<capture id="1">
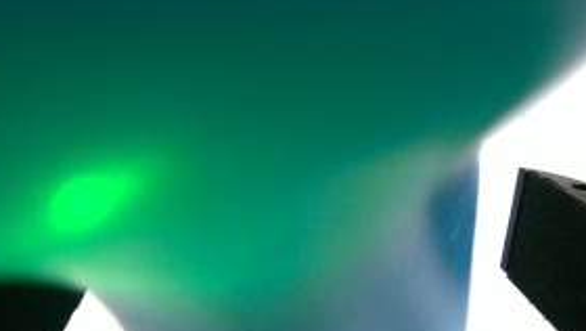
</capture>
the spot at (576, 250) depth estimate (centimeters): 8.1
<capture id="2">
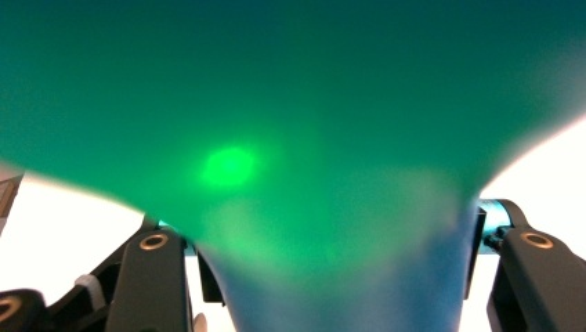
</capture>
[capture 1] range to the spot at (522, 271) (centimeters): 9.3
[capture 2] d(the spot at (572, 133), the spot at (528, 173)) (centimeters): 5.3
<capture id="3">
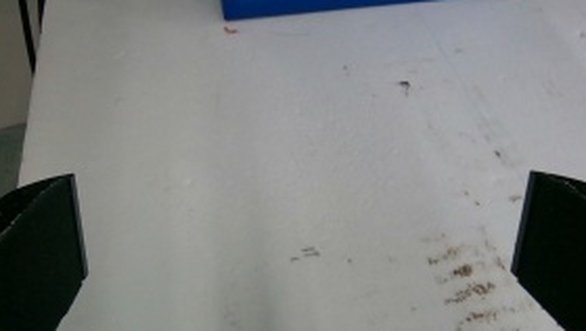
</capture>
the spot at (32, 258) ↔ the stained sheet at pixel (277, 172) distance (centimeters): 20.8
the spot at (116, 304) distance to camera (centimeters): 22.6
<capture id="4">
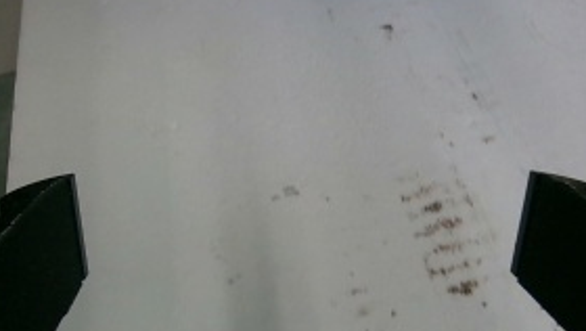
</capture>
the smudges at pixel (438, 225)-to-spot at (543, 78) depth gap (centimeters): 5.3
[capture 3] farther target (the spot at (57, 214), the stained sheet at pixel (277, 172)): stained sheet at pixel (277, 172)
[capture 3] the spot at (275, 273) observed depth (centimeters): 24.2
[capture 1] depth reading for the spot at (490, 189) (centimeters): 17.4
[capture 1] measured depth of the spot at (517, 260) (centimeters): 9.4
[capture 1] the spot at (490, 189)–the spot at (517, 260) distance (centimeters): 8.5
